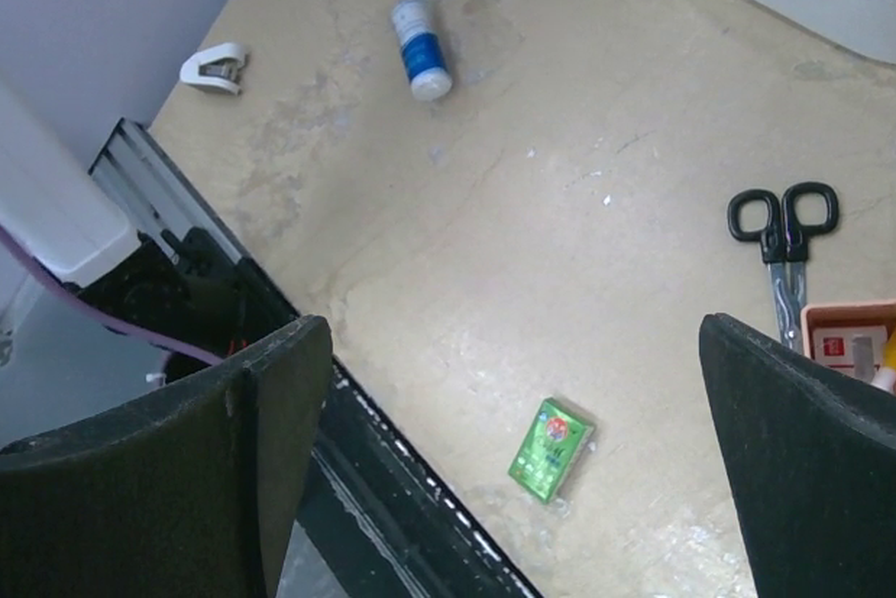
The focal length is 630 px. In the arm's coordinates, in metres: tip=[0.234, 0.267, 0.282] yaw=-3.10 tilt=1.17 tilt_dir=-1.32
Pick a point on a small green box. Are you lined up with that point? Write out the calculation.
Small green box: pixel (558, 432)
Spot straight below the gripper: (712, 375)
Gap right in the picture ≈ -0.097 m
Gap up in the picture ≈ -0.035 m
Picture right, in the arm's axes = (cos(yaw), sin(yaw)) = (cos(-3.10), sin(-3.10)) = (-0.999, -0.042)
Picture up, in the arm's axes = (-sin(yaw), cos(yaw)) = (0.042, -0.999)
Move = gap right × picture right + gap up × picture up = -0.097 × (-0.999, -0.042) + (-0.035) × (0.042, -0.999) = (0.095, 0.039) m
Goal = tip + move = (0.234, 0.267) + (0.095, 0.039) = (0.329, 0.306) m
Distance to move = √(0.095² + 0.039²) = 0.103 m
Lined up (within 0.02 m)? 0.103 ≥ 0.02, so no
